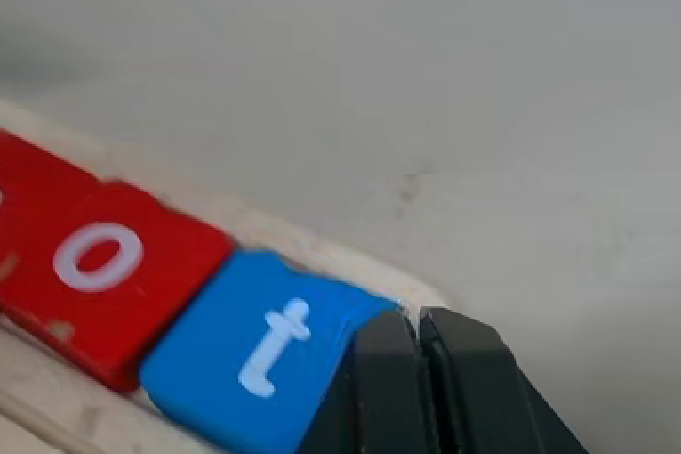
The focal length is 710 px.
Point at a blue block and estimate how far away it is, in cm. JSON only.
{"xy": [240, 371], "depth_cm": 10.4}
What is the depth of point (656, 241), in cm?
12.7
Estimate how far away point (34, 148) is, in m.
0.133
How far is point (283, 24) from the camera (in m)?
0.174
